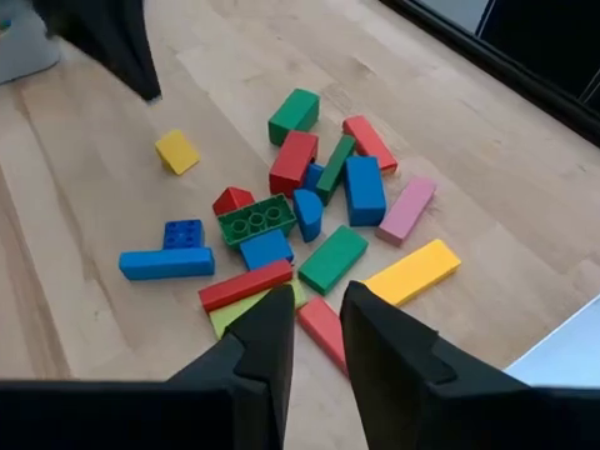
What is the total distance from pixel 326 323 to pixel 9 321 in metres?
0.262

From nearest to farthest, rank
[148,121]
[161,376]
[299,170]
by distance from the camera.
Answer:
[161,376]
[299,170]
[148,121]

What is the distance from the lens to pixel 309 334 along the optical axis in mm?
318

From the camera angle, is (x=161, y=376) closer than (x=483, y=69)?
Yes

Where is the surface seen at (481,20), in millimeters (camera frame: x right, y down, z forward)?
(741, -835, 1668)

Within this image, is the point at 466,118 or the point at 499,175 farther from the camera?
the point at 466,118

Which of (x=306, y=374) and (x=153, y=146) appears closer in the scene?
(x=306, y=374)

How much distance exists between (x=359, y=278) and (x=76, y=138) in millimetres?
344

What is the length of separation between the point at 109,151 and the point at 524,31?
1627 mm

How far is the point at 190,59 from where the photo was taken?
0.518m

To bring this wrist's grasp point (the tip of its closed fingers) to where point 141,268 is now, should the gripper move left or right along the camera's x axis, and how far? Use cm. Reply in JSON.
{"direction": "left", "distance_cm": 13.7}

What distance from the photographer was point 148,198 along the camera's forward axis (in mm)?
394

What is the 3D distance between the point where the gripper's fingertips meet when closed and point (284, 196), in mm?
258

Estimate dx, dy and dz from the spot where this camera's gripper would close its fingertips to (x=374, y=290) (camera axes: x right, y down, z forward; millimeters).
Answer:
(54, 34, 219)

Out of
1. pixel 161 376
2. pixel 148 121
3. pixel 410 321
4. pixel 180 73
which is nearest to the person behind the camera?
pixel 410 321

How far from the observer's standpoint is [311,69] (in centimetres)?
50.7

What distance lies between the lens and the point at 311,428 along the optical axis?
283 mm

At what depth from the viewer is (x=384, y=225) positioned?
362 millimetres

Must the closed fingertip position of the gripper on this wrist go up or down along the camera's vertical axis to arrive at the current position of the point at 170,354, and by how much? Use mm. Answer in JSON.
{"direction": "down", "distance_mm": 82}

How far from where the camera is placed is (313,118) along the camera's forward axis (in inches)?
17.26

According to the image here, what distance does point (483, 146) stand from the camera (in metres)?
0.435

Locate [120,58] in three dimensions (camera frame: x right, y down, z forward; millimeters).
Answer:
(-122, -113, 267)

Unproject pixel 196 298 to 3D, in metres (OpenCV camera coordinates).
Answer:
(-0.087, 0.061, 0.336)

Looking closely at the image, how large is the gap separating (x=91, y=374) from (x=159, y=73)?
36.7cm

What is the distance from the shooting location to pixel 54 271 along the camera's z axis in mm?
348

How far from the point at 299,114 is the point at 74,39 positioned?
0.701ft

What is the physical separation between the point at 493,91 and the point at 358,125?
18.2 centimetres
